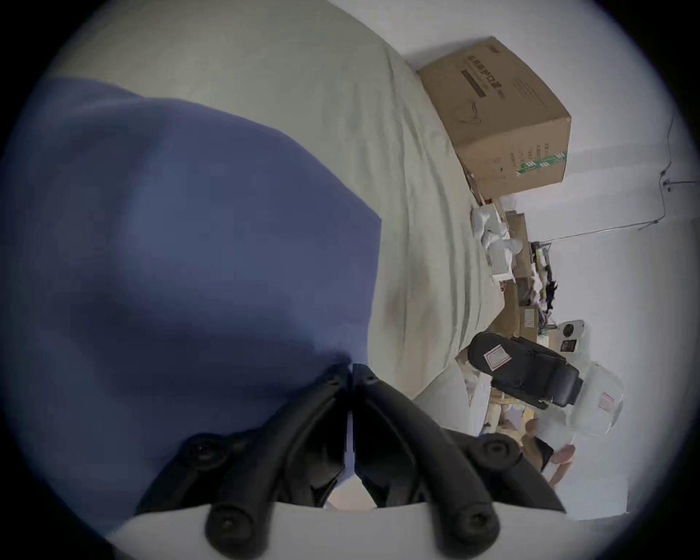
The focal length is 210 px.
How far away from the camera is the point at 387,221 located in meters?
0.185

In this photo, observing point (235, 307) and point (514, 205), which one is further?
point (514, 205)

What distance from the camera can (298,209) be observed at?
0.118 m

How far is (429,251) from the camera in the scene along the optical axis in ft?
0.798

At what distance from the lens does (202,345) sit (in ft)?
0.246

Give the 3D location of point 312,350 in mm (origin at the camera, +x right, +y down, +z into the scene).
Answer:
(-22, 40, 115)

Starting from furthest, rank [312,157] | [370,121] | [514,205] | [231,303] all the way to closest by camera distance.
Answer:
[514,205], [370,121], [312,157], [231,303]

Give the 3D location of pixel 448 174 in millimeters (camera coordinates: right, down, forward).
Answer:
(223, -241, 396)

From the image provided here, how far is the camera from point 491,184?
763 millimetres

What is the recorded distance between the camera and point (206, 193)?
8.0cm

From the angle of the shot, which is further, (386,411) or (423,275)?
(423,275)

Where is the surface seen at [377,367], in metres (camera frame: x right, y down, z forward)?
(0.022, 0.071, 0.160)

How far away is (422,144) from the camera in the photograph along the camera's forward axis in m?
0.303

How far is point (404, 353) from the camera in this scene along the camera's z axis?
18.9 centimetres

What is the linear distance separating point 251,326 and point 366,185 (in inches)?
5.75

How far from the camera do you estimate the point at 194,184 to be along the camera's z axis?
0.075 metres

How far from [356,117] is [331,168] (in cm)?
9.9

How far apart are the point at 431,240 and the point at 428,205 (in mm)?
55

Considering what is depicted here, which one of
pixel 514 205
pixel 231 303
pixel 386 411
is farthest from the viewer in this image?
pixel 514 205

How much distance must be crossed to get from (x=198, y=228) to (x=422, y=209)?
24.4 centimetres

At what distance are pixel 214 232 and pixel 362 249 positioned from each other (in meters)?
0.104

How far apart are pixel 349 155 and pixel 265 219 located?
10.7 centimetres
